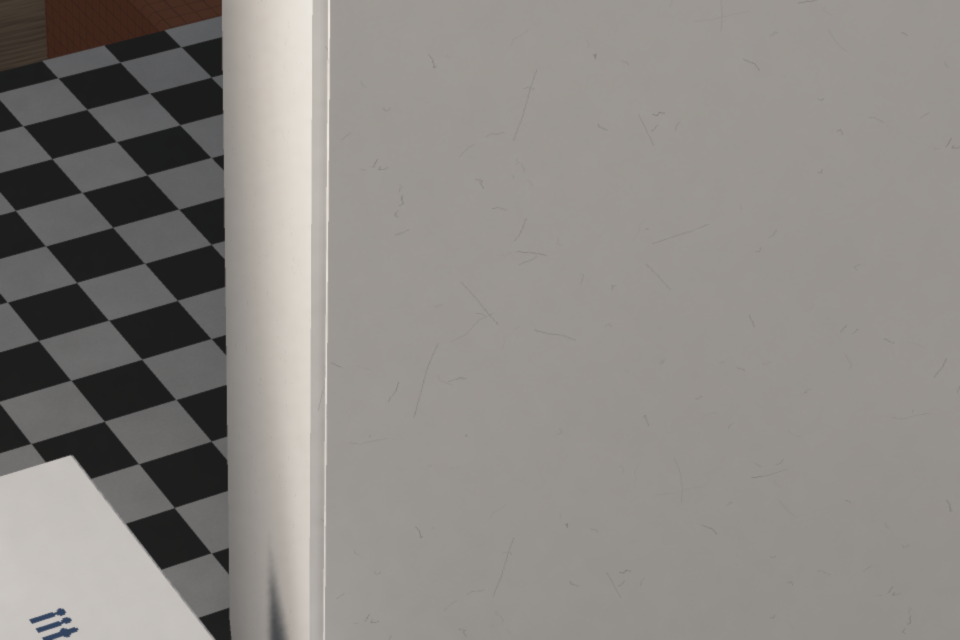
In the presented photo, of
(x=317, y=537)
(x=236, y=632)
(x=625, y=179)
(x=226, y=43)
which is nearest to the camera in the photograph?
(x=625, y=179)

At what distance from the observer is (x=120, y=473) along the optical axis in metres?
1.040

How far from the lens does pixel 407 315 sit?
579 millimetres

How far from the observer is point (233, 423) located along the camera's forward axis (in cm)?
90.3

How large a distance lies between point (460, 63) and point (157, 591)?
0.525 ft

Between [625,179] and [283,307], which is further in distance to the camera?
[283,307]

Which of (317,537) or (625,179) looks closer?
(625,179)

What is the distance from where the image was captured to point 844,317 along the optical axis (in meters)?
0.590

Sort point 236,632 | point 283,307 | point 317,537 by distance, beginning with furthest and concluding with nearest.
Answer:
point 236,632
point 283,307
point 317,537

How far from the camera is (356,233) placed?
568 millimetres

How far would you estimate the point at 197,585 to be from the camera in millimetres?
996

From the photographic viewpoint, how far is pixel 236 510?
907mm

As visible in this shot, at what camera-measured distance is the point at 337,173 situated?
56.0 cm

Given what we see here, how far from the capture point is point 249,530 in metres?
0.837

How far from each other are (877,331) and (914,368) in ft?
0.037

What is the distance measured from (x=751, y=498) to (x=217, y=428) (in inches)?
18.47

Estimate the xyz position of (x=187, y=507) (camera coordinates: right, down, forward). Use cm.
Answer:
(-9.0, 5.8, 102.7)

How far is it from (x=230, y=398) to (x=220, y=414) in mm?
153

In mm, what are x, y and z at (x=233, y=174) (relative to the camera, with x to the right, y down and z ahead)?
(-62, -37, 842)

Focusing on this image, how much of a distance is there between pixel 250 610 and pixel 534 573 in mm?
247

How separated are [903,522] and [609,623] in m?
0.058

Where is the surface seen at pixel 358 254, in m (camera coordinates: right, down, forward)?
(-0.021, -0.011, 0.570)

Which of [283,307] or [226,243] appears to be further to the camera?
[226,243]
